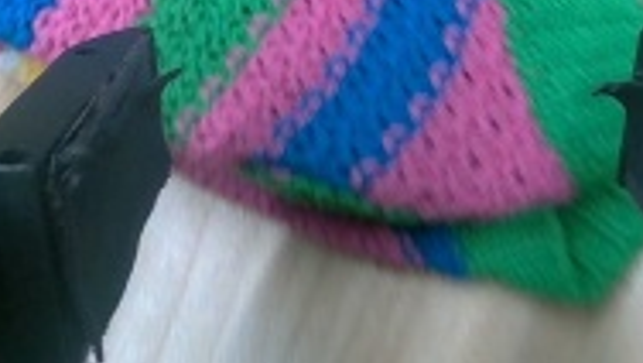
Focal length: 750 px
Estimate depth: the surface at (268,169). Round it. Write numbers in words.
Thirteen centimetres.

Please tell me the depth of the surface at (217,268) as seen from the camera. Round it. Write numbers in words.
Thirteen centimetres.

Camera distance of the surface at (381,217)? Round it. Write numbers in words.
Twelve centimetres.

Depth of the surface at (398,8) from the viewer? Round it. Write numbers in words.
Thirteen centimetres.

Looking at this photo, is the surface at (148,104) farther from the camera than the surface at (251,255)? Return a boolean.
False

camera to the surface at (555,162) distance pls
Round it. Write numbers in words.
Eleven centimetres.

